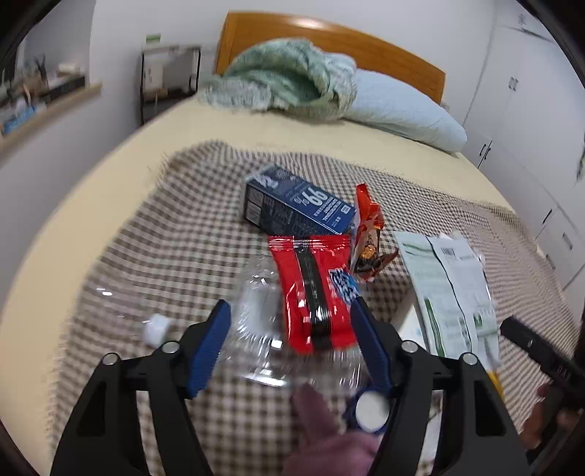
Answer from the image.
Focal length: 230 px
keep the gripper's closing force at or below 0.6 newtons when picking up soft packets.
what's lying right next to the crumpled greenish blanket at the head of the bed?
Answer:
pillow
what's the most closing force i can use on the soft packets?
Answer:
you can use up to 0.6 newtons.
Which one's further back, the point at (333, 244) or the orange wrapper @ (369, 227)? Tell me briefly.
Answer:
The more distant is the orange wrapper @ (369, 227).
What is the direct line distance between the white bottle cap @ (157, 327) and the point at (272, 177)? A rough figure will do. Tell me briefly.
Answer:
That's roughly 199 millimetres.
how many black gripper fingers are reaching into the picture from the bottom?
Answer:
two
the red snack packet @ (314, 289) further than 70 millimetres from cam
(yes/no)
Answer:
Yes.
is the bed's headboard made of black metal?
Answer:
no, the headboard is a light brown wood colour.
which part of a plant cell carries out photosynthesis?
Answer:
the chloroplast
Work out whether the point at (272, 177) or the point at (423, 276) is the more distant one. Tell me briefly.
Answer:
I think the point at (272, 177).
